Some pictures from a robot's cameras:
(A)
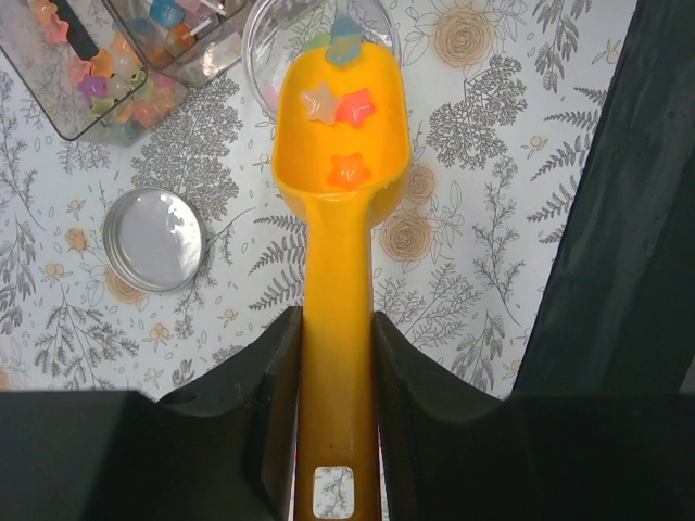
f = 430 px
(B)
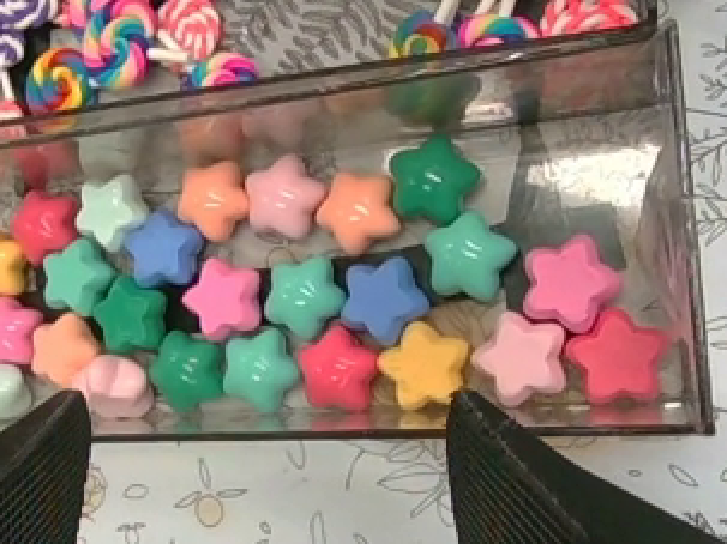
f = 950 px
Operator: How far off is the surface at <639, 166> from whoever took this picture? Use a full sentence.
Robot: In this image, the depth of the surface at <639, 166> is roughly 9.9 inches.
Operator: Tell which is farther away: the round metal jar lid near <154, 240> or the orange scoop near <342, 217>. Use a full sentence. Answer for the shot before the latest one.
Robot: Looking at the round metal jar lid near <154, 240> and the orange scoop near <342, 217>, the one further back is the round metal jar lid.
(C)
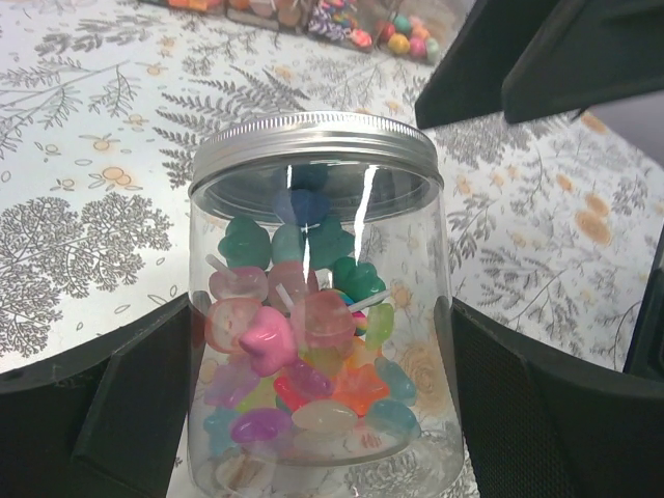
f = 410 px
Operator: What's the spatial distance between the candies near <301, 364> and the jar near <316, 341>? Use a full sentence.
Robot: The vector from the candies near <301, 364> to the jar near <316, 341> has a length of 0.3 inches.
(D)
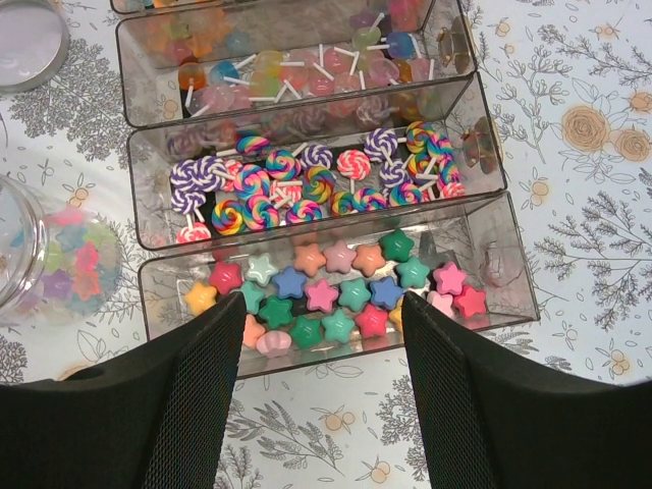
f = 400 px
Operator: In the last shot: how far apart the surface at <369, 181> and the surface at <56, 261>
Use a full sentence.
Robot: The vector from the surface at <369, 181> to the surface at <56, 261> has a length of 9.5 inches.
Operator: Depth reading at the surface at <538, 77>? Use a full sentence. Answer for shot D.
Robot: Relative to the camera, the surface at <538, 77> sits at a depth of 12.9 inches.
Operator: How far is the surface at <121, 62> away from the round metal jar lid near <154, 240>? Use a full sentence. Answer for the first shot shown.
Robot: From the surface at <121, 62> to the round metal jar lid near <154, 240> it is 5.4 inches.
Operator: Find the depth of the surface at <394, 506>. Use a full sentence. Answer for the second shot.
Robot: Along the camera's viewing axis, the surface at <394, 506> is 10.3 inches out.
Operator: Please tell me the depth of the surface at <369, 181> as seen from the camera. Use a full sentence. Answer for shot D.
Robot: The camera sees the surface at <369, 181> at a depth of 12.1 inches.
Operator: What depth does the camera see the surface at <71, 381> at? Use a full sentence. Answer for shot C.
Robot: Relative to the camera, the surface at <71, 381> sits at a depth of 2.8 inches.
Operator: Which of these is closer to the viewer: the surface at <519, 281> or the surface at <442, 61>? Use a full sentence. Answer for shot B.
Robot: Checking the surface at <519, 281> against the surface at <442, 61>, the one with less depth is the surface at <442, 61>.
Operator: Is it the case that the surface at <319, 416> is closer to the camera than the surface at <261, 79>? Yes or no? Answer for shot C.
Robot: yes
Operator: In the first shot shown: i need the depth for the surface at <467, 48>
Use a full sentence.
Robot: The surface at <467, 48> is at a depth of 11.8 inches.
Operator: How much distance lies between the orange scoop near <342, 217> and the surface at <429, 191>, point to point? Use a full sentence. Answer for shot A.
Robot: The estimated distance from the surface at <429, 191> to the orange scoop near <342, 217> is 7.4 inches.
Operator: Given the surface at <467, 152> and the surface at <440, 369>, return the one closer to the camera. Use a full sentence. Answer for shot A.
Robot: The surface at <467, 152> and the surface at <440, 369> differ in depth, and the closer of them is the surface at <440, 369>.
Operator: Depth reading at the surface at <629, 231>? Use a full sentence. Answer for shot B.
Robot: Measured from the camera, the surface at <629, 231> is 9.8 inches away.
